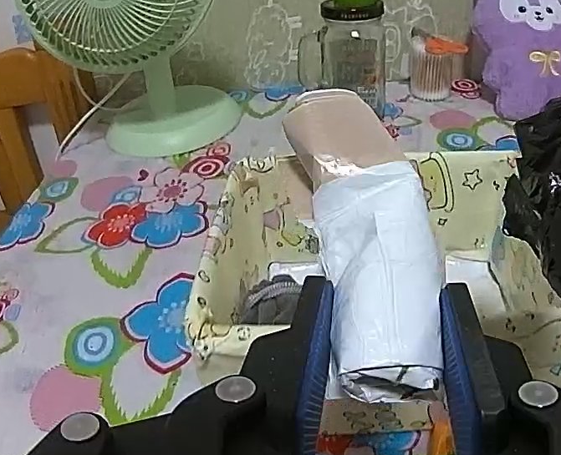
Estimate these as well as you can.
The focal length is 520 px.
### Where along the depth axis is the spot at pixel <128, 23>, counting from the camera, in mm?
449

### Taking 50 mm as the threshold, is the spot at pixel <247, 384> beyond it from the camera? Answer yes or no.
Yes.

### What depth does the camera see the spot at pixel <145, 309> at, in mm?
380

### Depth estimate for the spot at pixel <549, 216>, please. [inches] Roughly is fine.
5

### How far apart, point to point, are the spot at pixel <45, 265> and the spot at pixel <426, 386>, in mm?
403

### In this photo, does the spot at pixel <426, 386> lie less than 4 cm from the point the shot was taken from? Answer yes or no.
No.

